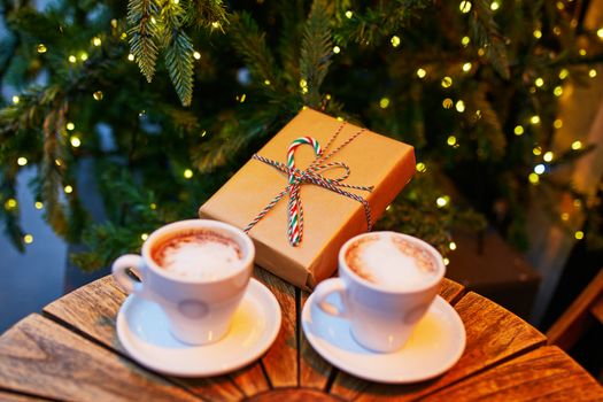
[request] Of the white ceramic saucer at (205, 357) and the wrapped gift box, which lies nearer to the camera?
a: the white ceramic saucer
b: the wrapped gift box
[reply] a
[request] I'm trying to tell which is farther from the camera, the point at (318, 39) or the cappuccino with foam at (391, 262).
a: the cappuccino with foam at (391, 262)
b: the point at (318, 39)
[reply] b
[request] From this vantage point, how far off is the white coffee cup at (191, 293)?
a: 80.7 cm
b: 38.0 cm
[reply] a
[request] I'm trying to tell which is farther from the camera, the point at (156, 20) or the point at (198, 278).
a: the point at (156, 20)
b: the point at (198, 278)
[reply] a
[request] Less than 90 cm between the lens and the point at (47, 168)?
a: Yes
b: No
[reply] b
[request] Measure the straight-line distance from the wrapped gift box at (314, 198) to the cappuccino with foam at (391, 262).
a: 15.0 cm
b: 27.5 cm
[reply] a
